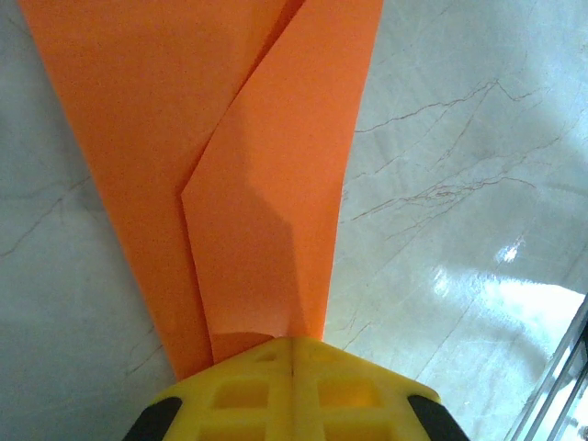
(1) Need depth of the spot at pixel (x=546, y=413) from the camera.
Solution: 207 mm
(2) Need depth of the orange paper at pixel (x=249, y=184) from the camera.
Solution: 76 mm
(3) Need depth of the spot at pixel (x=454, y=50) from the camera.
Solution: 116 mm
(4) Need depth of the spot at pixel (x=39, y=240) from the camera.
Solution: 61 mm
(5) Need depth of the spot at pixel (x=492, y=233) from the camera.
Solution: 146 mm
(6) Need depth of the spot at pixel (x=36, y=419) from the camera.
Solution: 65 mm
(7) what depth is the spot at pixel (x=509, y=158) at
Solution: 145 mm
